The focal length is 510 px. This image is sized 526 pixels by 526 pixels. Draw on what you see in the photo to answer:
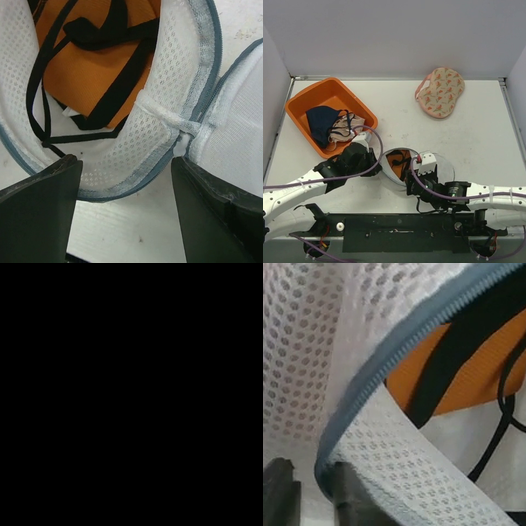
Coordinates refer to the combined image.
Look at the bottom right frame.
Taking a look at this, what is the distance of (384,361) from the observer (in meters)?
0.111

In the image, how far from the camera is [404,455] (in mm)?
166

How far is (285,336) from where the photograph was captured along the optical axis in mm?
132

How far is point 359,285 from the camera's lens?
115mm

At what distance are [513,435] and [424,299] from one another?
0.155 meters

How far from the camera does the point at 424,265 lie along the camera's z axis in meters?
0.110

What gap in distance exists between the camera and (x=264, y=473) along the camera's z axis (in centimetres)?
12.4

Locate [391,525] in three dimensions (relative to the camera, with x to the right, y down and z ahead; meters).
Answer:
(-0.001, 0.024, 0.093)

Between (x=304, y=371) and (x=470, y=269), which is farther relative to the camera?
(x=304, y=371)

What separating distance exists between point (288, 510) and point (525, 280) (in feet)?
0.479

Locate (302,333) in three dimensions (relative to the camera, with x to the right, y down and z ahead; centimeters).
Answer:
(-2.4, -1.6, 13.0)

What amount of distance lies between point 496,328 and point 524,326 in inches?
0.63

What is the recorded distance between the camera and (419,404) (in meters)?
0.235

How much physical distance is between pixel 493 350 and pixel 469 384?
2.0 cm

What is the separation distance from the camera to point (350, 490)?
0.370 ft
